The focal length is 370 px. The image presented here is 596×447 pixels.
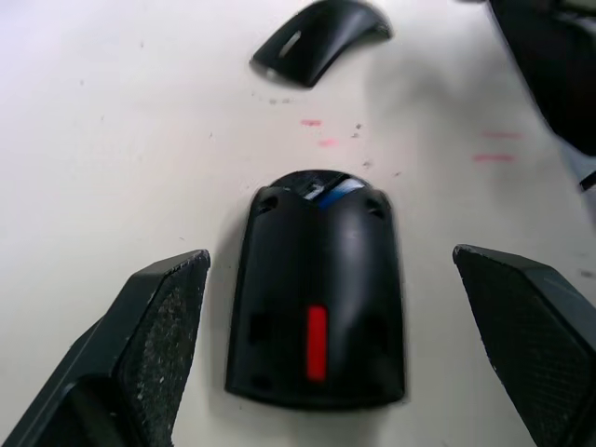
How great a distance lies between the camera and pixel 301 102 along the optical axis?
22.8 cm

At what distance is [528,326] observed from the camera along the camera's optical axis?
6.9cm

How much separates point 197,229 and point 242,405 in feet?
0.258

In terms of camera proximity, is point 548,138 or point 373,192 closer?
point 373,192

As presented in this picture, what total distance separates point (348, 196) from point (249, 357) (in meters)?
0.071

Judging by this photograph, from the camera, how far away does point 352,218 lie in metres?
0.141

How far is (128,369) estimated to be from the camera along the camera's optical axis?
0.059 m

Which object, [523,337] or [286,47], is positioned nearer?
[523,337]

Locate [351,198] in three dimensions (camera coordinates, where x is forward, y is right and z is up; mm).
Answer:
(147, 22, 10)

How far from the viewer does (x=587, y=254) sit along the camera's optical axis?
6.04 inches

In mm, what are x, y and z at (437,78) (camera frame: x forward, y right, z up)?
(241, 93, 97)

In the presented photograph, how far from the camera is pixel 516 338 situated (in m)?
0.073

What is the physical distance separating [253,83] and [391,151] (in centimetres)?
10.7

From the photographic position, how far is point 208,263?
0.113 meters

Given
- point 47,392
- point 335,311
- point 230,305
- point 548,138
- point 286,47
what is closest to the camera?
point 47,392

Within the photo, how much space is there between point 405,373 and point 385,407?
0.014 meters

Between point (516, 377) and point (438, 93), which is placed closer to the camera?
point (516, 377)

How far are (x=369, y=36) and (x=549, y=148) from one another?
0.156m

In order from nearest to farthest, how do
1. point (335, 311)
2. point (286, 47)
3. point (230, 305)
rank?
point (335, 311), point (230, 305), point (286, 47)

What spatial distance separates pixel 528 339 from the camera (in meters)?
0.069

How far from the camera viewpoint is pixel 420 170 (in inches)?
7.38

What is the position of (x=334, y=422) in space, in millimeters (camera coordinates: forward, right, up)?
(118, 12, -64)

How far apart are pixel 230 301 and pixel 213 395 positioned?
36 millimetres
